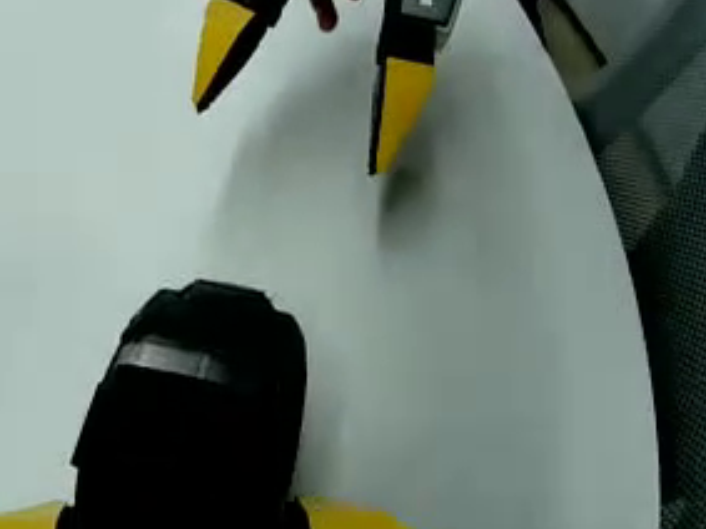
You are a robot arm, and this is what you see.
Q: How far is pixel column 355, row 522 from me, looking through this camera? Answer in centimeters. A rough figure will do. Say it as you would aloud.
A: Ten centimetres
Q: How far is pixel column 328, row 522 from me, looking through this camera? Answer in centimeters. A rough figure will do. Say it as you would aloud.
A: Ten centimetres
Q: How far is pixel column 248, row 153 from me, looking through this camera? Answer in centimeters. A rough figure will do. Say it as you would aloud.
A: Twenty-six centimetres
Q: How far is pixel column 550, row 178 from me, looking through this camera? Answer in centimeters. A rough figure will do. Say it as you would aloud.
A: Twenty-nine centimetres
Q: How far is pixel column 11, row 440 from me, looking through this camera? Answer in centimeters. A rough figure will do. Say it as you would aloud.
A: Sixteen centimetres
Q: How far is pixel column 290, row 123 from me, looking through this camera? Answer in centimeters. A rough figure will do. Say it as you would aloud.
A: Twenty-eight centimetres
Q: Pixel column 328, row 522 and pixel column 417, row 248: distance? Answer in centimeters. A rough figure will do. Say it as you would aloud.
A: Sixteen centimetres
